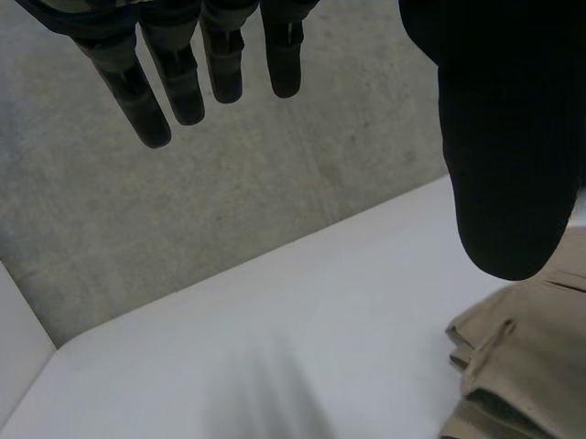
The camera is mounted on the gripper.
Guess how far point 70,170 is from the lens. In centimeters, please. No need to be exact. About 60 centimeters.
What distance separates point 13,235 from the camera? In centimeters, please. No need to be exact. About 60 centimeters.
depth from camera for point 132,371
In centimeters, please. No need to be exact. About 47 centimeters.
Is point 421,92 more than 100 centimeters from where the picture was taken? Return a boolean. False
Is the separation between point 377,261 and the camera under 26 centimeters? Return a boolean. False
